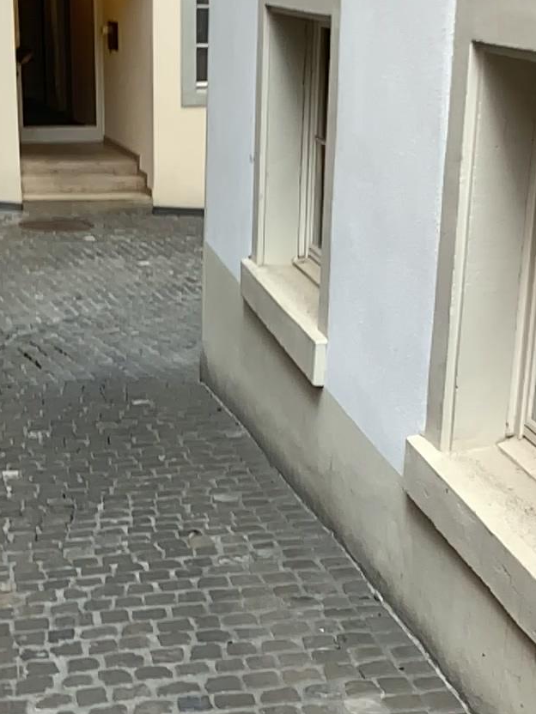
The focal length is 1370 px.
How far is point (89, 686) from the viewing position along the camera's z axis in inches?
135

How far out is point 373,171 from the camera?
407 cm

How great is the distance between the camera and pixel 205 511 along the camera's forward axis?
4.74 meters

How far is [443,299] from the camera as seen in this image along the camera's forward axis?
3.46 metres

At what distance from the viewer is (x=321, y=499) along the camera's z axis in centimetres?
466

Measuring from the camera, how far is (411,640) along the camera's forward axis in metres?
3.67

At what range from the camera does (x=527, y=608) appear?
2.96m

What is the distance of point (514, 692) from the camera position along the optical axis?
9.89ft
